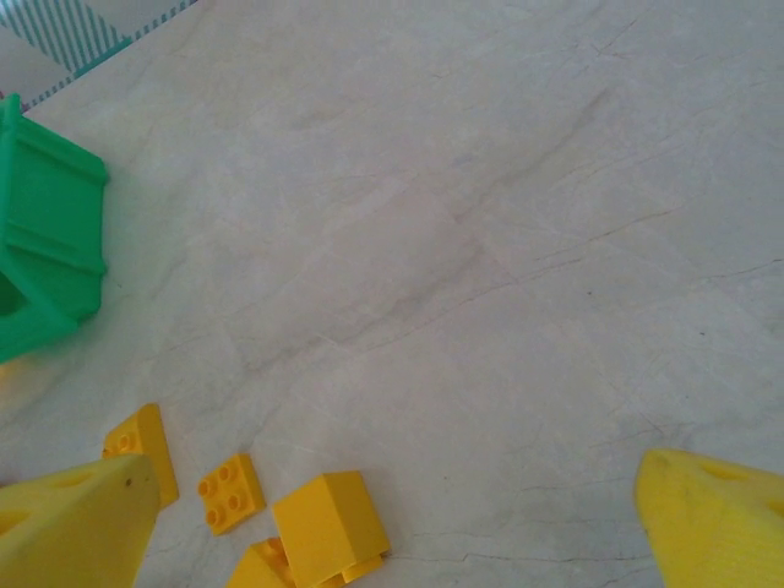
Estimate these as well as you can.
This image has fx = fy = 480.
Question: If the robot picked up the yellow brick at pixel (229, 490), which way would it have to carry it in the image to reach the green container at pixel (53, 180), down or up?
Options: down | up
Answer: up

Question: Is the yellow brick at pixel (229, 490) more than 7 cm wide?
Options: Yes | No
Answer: No

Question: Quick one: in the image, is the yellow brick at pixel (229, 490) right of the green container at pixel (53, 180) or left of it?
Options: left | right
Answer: right

